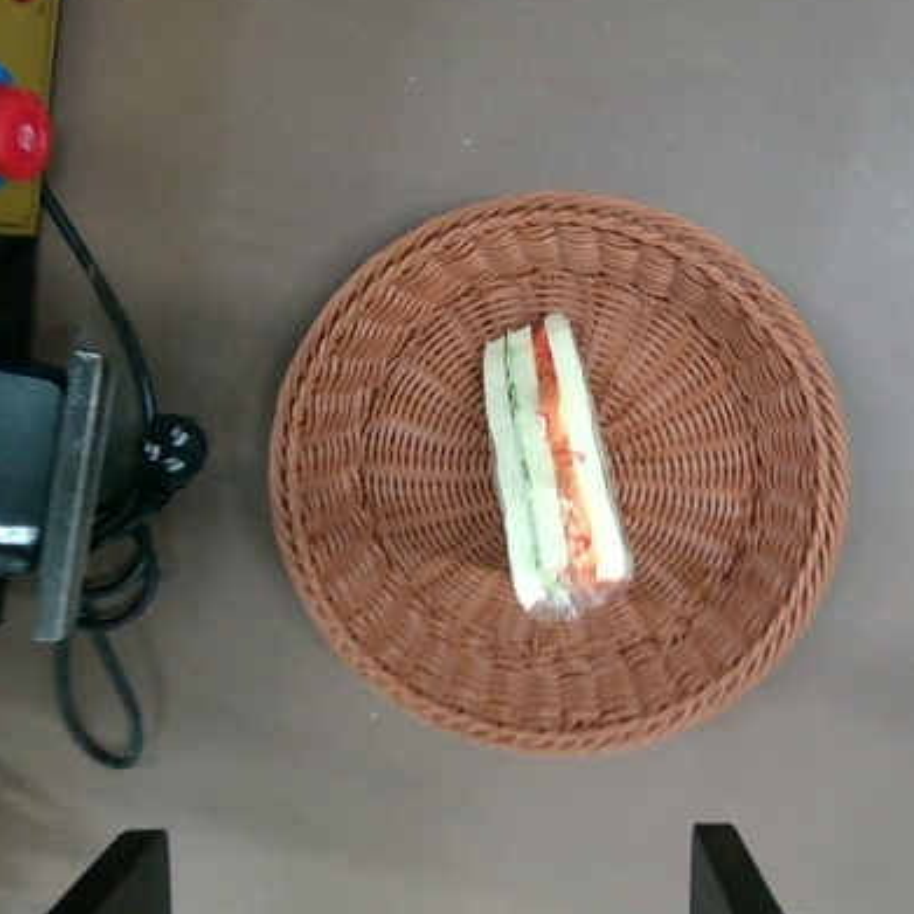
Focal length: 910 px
Input: With the gripper opened to 10 cm, will the basket at (370, 492) fit between the fingers?
Output: No.
Input: depth of the sandwich at (555, 492)
I need it in centimeters.
Output: About 41.3 cm.
Input: How far from the basket at (370, 492) is the sandwich at (555, 492)? I need it in centimeters.
Output: About 13.7 cm.
